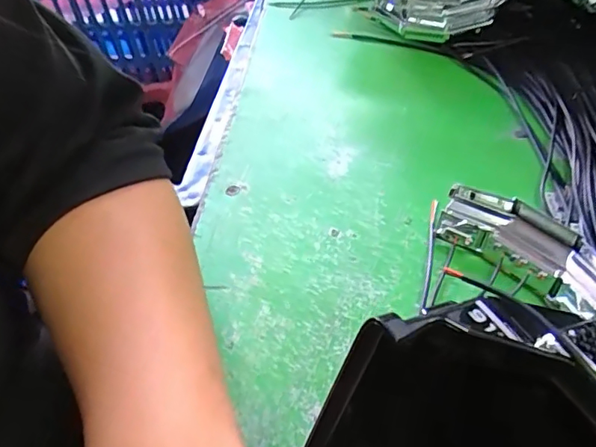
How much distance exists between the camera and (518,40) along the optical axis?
1.374 ft

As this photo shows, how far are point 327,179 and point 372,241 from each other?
64 millimetres

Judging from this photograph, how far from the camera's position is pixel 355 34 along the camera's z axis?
1.569 feet

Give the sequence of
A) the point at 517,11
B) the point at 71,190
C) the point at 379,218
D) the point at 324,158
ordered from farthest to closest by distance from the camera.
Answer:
1. the point at 517,11
2. the point at 324,158
3. the point at 379,218
4. the point at 71,190

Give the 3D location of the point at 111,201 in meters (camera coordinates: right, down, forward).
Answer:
(-0.084, -0.010, 0.244)

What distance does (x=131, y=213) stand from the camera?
0.246m

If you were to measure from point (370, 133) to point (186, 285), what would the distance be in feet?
0.644

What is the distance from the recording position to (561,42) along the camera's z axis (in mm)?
417

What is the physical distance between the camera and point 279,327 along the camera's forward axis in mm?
283

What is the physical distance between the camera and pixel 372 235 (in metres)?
0.320

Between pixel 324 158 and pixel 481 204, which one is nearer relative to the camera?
pixel 481 204

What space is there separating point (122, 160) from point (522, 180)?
0.240 metres

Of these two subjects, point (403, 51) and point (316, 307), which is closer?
point (316, 307)

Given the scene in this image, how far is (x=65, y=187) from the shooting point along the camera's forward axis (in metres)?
0.236

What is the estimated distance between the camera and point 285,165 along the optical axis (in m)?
0.376

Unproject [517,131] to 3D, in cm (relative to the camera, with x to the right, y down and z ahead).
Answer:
(15.3, -6.4, 36.9)

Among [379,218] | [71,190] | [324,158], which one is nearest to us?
[71,190]

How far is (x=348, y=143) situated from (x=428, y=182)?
69 millimetres

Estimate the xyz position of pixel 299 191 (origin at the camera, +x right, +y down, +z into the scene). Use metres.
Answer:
(0.001, -0.021, 0.353)

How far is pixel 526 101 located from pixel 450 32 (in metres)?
0.092

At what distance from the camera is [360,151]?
1.214ft

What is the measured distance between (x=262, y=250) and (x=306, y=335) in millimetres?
66

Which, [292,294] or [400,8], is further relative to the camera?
[400,8]
